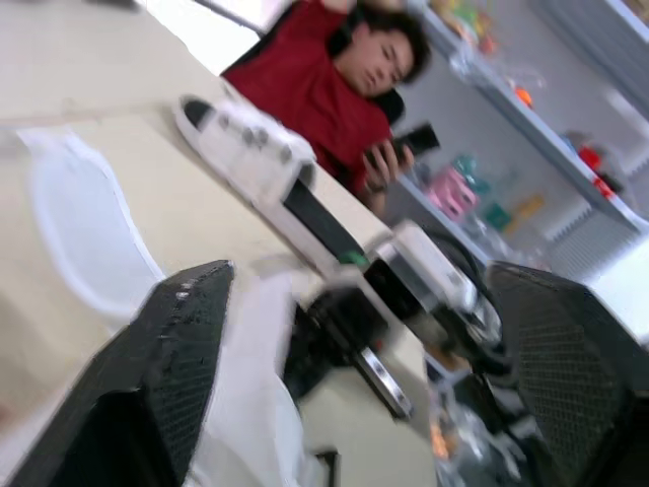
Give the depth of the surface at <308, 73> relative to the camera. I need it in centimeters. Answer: That's 99.0 cm.
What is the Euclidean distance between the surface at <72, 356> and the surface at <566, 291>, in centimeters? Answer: I'd say 19.6 cm.
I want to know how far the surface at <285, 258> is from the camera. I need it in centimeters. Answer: It's 37.6 cm away.
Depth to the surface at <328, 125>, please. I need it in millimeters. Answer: The depth is 985 mm.
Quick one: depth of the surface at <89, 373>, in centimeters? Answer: 6.1 cm.
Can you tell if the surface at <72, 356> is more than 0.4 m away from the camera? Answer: no
